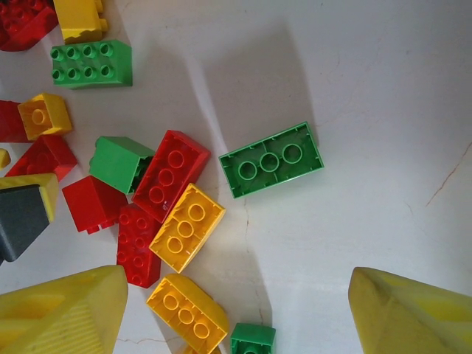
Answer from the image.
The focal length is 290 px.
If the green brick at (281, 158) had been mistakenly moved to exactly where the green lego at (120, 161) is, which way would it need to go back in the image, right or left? right
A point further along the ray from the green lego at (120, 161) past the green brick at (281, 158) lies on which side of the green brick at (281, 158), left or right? right
